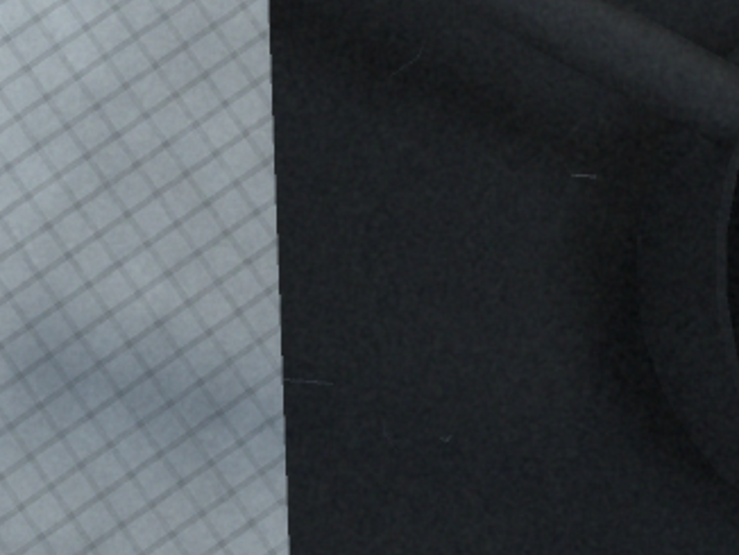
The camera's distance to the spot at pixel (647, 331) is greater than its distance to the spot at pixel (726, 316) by 10.8 cm.
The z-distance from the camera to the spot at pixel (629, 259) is 62.1 cm.
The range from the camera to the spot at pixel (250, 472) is 61.3 cm.
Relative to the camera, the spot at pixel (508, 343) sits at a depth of 61.8 cm.
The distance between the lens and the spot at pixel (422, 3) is 61.5 cm.
